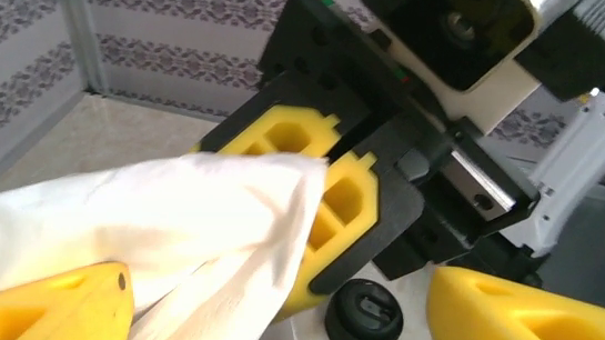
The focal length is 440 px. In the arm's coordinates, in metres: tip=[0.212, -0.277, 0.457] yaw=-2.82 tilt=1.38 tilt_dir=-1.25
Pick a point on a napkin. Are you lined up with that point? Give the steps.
Napkin: at (151, 223)
Where the gripper would land, going straight down: (280, 290)
Error right in the image ≈ -0.028 m
Error up in the image ≈ 0.006 m
Image right, in the arm's axes = (cos(yaw), sin(yaw)) = (cos(-2.82), sin(-2.82)) = (-0.949, -0.316)
Image up, in the arm's axes = (-sin(yaw), cos(yaw)) = (0.316, -0.949)
Move = error right × image right + error up × image up = -0.028 × (-0.949, -0.316) + 0.006 × (0.316, -0.949) = (0.028, 0.003) m
Goal = tip + move = (0.212, -0.277) + (0.028, 0.003) = (0.240, -0.274) m
Length of the move = √(0.028² + 0.003²) = 0.028 m
Lined up (within 0.02 m)? 0.028 ≥ 0.02, so no
